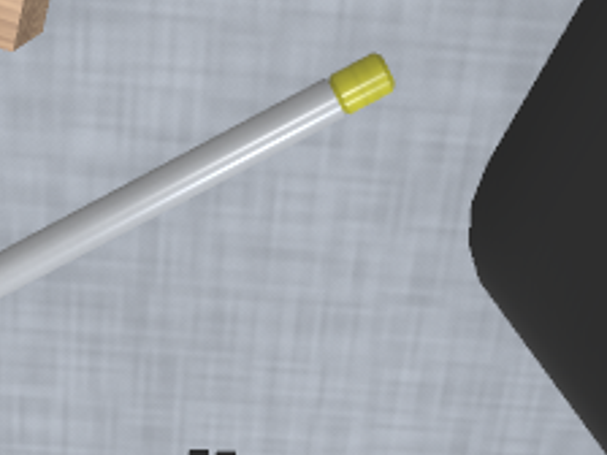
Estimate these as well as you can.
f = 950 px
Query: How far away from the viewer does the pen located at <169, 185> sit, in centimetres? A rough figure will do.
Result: 17
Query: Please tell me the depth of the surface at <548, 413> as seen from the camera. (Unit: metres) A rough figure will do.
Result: 0.20
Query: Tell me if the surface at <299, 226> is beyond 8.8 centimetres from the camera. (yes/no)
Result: yes
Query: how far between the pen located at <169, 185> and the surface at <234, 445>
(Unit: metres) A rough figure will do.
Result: 0.06
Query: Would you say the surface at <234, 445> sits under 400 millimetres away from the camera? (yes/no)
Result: yes
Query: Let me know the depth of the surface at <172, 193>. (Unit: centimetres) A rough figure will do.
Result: 17
